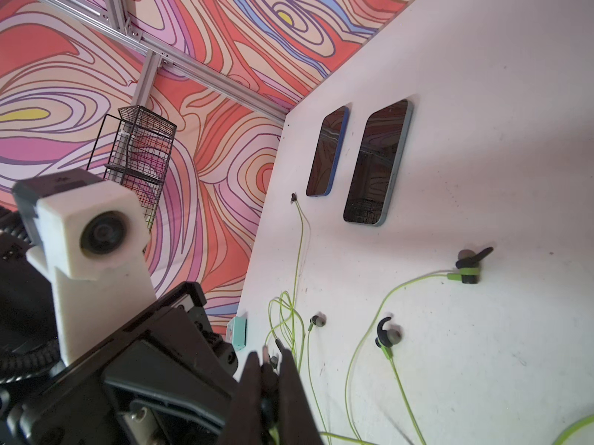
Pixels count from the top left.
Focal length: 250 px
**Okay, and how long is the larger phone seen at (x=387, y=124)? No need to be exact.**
15cm.

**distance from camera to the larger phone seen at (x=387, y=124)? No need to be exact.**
32cm.

